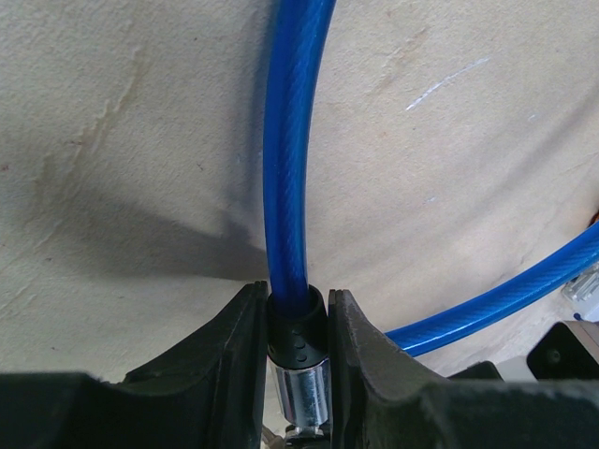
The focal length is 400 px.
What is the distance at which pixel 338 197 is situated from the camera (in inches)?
5.92

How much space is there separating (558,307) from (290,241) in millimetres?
460

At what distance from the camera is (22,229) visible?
0.342 feet

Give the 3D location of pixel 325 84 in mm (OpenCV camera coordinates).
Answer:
(8, -40, 116)

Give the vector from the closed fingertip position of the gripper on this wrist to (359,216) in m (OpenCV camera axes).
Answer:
(0.024, -0.029, 0.016)

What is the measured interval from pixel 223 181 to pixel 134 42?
0.04 meters

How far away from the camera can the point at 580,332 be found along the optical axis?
0.22 metres

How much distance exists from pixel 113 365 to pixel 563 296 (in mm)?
446

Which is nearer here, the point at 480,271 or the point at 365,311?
the point at 365,311

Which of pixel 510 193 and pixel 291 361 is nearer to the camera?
pixel 291 361

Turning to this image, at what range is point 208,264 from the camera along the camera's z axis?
5.57 inches

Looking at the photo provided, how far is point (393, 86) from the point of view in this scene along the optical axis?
0.13 metres

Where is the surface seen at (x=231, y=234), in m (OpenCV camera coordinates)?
(-0.023, 0.003, 0.138)

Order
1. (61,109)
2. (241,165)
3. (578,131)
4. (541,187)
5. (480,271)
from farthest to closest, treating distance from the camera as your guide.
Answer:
(480,271)
(541,187)
(578,131)
(241,165)
(61,109)

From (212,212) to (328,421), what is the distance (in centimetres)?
9.8

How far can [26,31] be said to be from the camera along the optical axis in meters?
0.08

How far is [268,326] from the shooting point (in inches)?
5.26

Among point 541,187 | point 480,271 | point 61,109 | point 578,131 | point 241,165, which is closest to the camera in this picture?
point 61,109

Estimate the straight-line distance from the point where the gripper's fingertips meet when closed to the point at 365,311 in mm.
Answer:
84

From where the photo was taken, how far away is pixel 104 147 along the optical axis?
3.93 inches

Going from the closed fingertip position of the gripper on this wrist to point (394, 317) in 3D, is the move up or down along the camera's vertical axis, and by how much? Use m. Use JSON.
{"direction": "down", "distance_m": 0.032}

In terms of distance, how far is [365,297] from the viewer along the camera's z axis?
0.21m

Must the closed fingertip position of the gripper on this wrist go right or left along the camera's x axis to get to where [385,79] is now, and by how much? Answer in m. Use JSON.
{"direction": "right", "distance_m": 0.026}

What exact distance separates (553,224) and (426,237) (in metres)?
0.14

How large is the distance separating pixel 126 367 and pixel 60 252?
6.6 cm

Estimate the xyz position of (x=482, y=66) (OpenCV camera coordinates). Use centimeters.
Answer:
(6.6, -5.7, 14.0)
